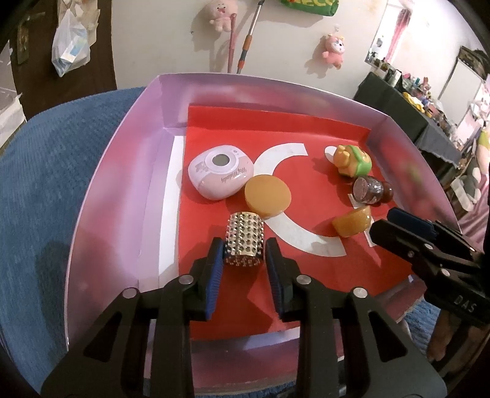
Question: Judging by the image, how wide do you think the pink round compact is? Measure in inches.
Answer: 1.9

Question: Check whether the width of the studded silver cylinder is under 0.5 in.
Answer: No.

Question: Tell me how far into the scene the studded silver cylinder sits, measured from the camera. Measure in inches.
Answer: 4.3

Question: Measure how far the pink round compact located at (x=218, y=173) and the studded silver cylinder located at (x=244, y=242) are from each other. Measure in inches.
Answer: 2.2

